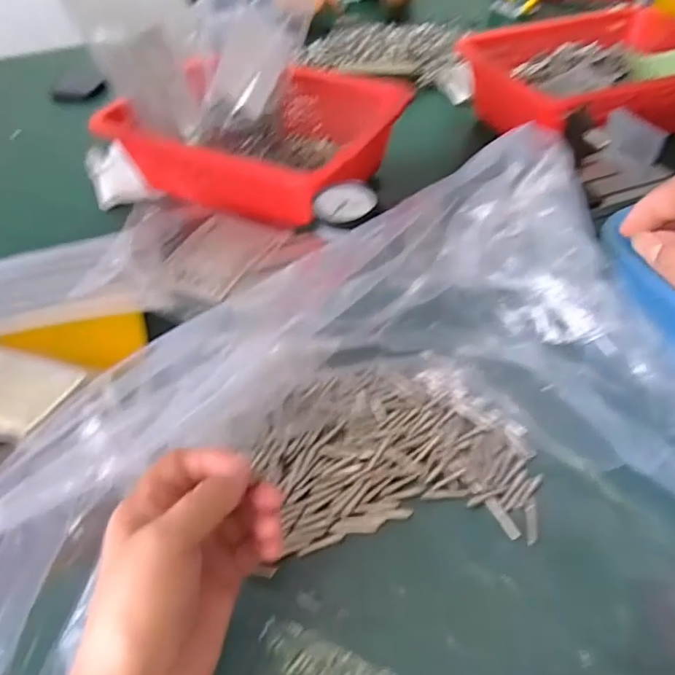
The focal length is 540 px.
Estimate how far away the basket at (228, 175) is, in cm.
60.2
